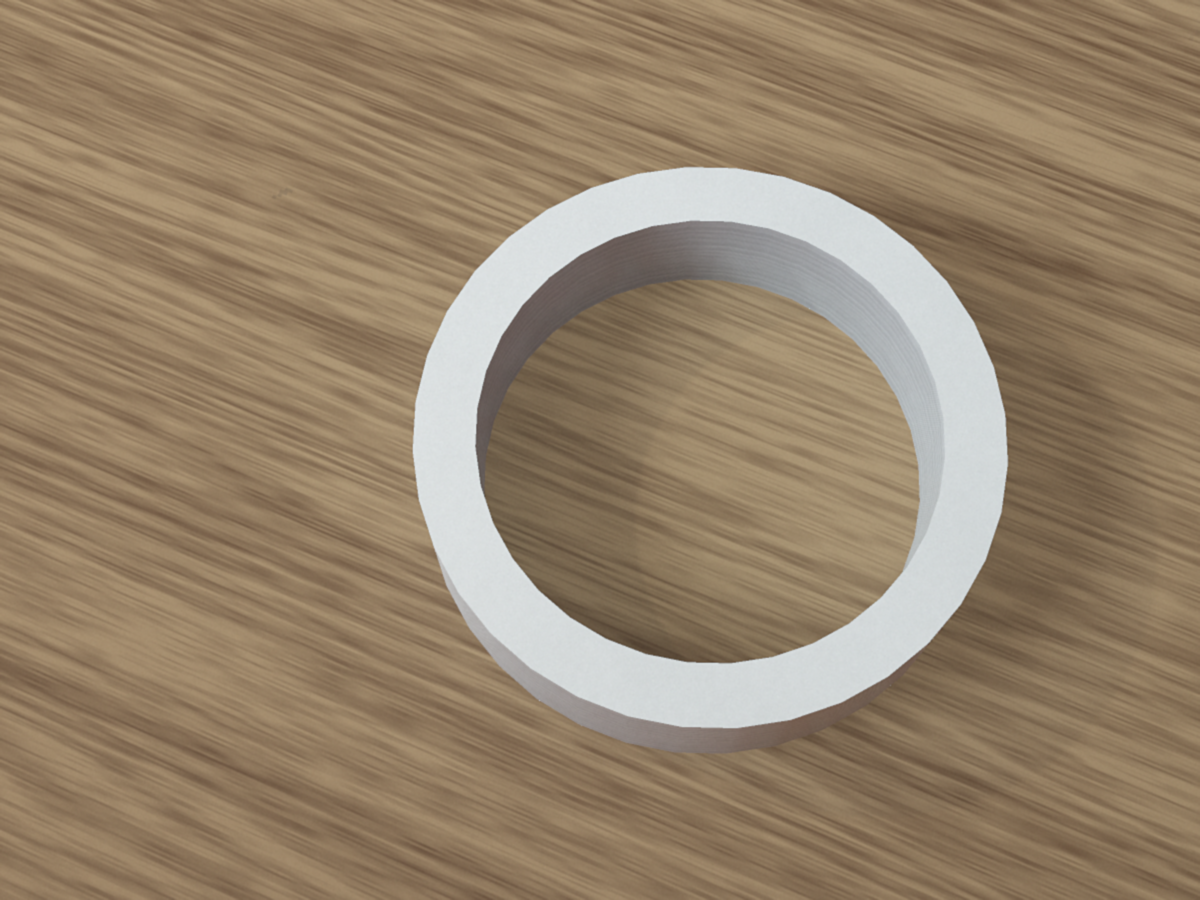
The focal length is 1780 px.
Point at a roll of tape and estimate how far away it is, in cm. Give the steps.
Position in the image: (783, 260)
Edges: (434, 547), (993, 367)
Size in pixels = sqrt((993 - 434)**2 + (547 - 367)**2) = 587 px
Actual size ~ 9.6 cm
Depth = focal length * actual size / size in pixels = 1780 * 9.6 / 587 = 29.1 cm
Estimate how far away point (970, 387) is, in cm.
29.1
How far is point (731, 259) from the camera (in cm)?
31.4
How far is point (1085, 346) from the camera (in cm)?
31.9
